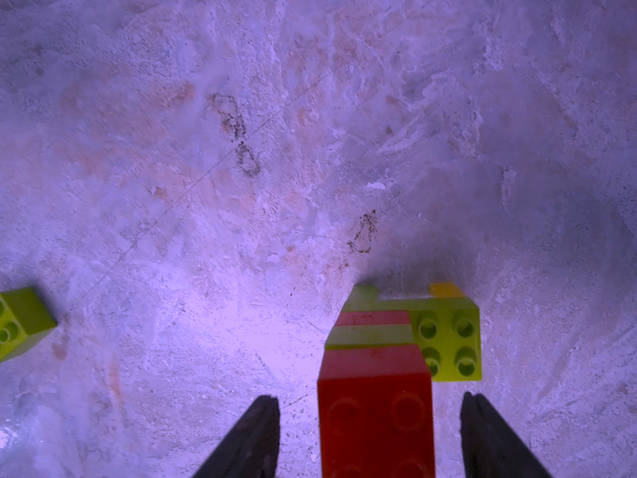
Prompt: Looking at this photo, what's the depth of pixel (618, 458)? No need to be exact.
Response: about 183 mm

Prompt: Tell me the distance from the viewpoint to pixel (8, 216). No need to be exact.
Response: about 249 mm

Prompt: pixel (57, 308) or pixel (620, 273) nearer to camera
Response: pixel (620, 273)

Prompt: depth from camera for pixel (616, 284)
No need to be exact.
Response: about 176 mm

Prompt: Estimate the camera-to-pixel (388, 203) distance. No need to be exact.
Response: about 198 mm

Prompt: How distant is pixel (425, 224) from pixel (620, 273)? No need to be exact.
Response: about 123 mm

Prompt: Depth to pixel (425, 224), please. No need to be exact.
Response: about 195 mm

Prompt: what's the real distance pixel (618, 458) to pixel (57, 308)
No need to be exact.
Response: about 378 mm

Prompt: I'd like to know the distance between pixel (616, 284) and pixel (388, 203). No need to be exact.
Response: about 148 mm

